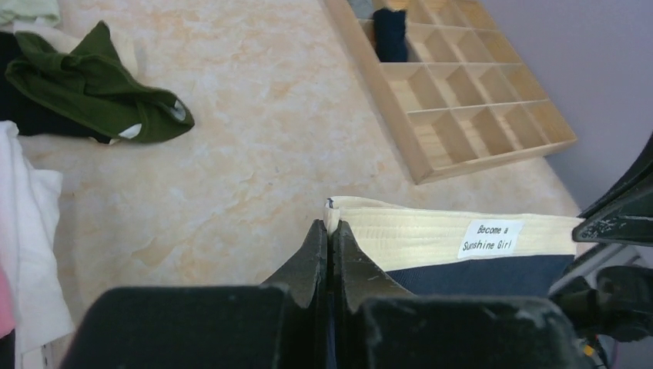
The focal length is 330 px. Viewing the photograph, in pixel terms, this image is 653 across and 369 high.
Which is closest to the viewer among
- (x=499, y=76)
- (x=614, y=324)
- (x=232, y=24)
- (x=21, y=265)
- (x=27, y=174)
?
(x=21, y=265)

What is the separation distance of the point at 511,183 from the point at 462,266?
0.519 m

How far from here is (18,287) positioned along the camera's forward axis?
0.238 m

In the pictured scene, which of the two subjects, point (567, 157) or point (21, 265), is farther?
point (567, 157)

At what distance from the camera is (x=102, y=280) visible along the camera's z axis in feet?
1.124

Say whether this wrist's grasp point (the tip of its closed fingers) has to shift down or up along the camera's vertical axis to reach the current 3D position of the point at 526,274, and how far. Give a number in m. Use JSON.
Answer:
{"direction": "down", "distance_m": 0.053}

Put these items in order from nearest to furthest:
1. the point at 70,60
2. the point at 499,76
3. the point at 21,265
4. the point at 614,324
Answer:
the point at 21,265 < the point at 70,60 < the point at 614,324 < the point at 499,76

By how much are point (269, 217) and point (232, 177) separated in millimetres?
74

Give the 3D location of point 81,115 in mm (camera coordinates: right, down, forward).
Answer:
(-291, -80, 381)

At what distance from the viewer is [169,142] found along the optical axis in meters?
0.436

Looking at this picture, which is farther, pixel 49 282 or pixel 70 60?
pixel 70 60

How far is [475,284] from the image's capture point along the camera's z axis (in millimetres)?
225

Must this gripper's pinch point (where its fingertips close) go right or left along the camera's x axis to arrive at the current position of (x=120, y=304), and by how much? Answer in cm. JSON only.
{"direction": "left", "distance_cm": 2.1}

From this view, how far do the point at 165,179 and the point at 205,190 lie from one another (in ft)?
0.162

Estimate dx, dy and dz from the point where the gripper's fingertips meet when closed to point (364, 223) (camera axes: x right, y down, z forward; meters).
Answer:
(0.016, -0.001, 0.012)

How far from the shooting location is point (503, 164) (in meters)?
0.654

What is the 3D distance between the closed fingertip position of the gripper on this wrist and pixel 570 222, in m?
0.240

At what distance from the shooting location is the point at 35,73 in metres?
0.375

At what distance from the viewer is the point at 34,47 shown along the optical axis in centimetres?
36.5

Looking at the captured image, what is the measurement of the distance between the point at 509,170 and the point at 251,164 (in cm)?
51.3

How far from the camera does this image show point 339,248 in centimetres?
10.6

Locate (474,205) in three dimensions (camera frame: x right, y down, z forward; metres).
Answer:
(0.252, 0.037, 0.587)

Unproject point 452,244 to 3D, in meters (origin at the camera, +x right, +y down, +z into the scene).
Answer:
(0.073, 0.036, 0.200)

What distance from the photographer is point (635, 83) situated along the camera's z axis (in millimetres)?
643

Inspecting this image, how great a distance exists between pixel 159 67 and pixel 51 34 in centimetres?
12.3

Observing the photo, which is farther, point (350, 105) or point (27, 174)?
point (350, 105)

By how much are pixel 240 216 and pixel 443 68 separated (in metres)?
0.512
